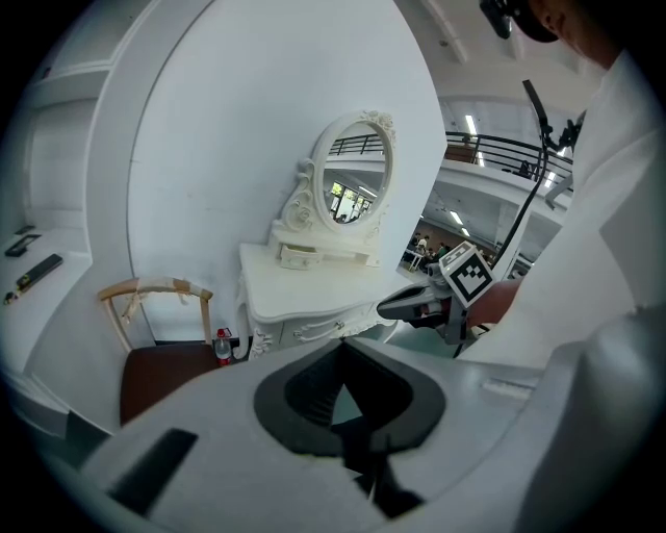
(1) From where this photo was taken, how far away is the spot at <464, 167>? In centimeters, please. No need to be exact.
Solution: The spot at <464, 167> sits about 273 cm away.
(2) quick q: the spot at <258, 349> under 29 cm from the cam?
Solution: Nope.
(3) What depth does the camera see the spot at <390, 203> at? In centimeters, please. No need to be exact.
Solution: About 120 cm.
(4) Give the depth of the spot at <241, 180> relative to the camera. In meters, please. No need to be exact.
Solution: Somewhere near 0.57 m.
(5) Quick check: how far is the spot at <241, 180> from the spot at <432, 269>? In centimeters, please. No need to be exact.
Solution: That's roughly 76 cm.
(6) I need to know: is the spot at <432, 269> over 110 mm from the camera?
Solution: Yep.
